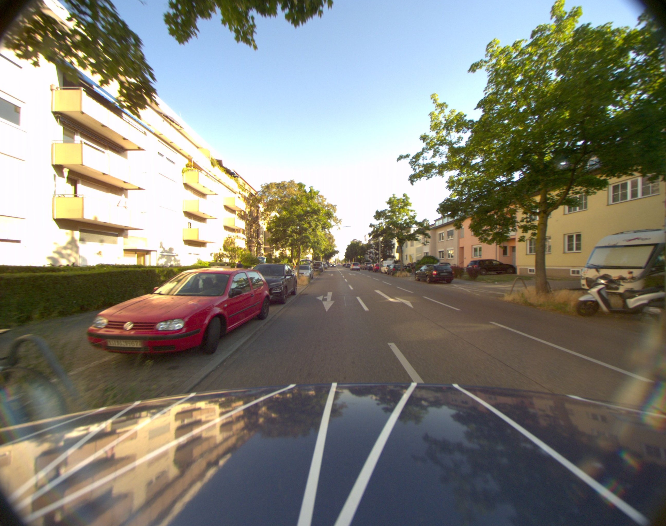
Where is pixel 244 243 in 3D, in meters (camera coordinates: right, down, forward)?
(-12.70, -2.78, 33.89)

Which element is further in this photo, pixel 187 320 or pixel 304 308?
pixel 304 308

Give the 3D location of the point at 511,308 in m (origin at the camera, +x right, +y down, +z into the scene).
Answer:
(6.73, 1.70, 8.78)

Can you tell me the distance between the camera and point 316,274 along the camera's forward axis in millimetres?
30561

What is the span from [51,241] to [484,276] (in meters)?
31.6

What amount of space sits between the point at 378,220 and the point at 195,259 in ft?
64.8

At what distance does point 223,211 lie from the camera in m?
30.9

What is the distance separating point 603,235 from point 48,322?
91.3 feet

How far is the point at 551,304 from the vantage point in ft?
26.5

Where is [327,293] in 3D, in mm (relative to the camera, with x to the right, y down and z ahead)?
(-323, 1679, 13016)

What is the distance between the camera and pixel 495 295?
477 inches

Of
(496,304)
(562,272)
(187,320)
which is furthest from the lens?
(562,272)

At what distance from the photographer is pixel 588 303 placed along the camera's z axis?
643cm

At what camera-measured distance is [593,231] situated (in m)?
16.7

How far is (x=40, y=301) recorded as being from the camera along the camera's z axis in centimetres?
555

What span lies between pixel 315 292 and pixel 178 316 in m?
10.1

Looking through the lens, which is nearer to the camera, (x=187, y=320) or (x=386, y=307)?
(x=187, y=320)

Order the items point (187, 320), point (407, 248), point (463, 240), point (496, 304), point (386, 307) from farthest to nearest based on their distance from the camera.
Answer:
point (407, 248)
point (463, 240)
point (496, 304)
point (386, 307)
point (187, 320)

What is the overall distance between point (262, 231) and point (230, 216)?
14.1 metres

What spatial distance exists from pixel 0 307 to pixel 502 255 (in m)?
33.5

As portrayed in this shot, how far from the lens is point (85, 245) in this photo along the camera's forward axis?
13758mm

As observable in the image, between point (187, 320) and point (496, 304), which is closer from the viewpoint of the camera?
point (187, 320)

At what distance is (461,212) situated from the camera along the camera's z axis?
42.6 feet
